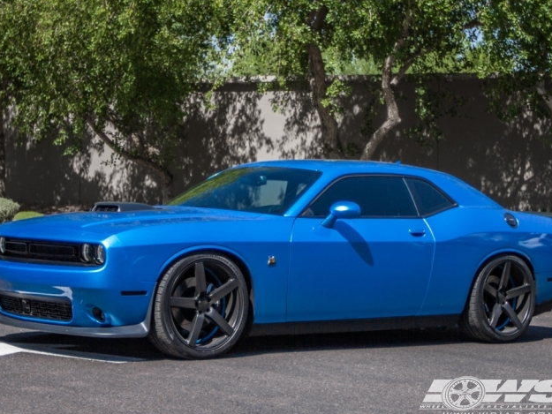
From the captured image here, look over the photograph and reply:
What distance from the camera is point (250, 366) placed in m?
6.97

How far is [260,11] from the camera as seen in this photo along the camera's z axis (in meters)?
13.8

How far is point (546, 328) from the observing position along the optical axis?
9.89 m

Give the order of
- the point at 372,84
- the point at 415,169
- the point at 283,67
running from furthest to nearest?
the point at 372,84 → the point at 283,67 → the point at 415,169

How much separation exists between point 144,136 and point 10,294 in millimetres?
14301

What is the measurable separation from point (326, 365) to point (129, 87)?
1033 centimetres

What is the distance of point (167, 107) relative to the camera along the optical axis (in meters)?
18.1

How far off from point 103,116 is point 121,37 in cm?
403

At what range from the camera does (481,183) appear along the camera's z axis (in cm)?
1770

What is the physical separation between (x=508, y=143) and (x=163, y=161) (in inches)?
250

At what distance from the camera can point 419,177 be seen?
855 cm

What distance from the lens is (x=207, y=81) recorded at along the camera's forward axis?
2009 cm

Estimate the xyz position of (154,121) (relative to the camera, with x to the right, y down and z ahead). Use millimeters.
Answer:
(-2361, -1660, 20460)

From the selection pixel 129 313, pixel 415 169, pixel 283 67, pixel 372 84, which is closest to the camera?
pixel 129 313

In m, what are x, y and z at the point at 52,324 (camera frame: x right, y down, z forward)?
(-1.50, 0.79, 7.07)

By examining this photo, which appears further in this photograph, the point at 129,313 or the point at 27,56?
the point at 27,56

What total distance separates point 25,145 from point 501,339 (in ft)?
58.4

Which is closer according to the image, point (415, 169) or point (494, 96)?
point (415, 169)

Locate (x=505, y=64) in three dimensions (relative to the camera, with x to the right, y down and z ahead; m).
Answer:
(2.99, -1.85, 13.78)

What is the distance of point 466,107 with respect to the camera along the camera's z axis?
17742mm

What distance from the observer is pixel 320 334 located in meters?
8.81

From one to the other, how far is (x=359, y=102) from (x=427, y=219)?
34.7ft
